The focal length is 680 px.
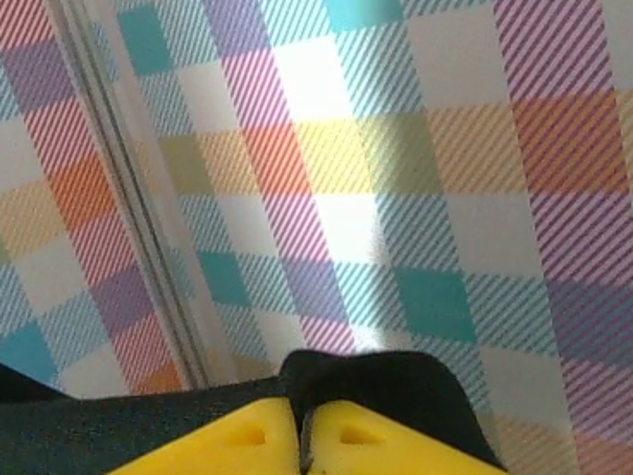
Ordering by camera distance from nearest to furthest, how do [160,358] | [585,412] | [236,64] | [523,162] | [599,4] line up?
[599,4] → [523,162] → [585,412] → [236,64] → [160,358]

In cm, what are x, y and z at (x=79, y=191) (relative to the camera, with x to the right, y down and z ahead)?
(-33.7, -6.5, 95.0)

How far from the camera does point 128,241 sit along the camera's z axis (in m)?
1.016

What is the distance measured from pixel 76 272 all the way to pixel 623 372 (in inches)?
27.58

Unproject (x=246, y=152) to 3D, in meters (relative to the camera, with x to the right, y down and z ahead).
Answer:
(-0.086, -0.106, 0.828)

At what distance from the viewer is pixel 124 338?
1.021m

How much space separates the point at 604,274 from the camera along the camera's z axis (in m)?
0.608

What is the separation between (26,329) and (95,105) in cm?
32.2

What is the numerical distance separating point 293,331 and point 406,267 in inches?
9.41

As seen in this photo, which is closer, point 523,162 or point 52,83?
point 523,162

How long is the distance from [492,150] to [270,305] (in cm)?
42.1

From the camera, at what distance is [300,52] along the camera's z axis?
27.90 inches

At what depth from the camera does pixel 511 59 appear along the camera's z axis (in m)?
0.571

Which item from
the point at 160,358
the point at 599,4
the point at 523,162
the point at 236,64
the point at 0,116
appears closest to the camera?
the point at 599,4

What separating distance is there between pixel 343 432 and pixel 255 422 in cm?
1.1

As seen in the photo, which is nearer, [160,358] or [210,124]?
[210,124]

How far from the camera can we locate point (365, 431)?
83 millimetres

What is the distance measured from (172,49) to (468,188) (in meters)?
0.416

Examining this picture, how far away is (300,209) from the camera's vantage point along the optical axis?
81.4cm

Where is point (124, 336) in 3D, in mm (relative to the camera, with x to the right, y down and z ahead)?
(-289, 148, 1020)

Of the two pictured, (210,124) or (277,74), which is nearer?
(277,74)

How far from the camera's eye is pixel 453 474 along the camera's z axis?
72 millimetres

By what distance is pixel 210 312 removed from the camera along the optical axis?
1.037 metres
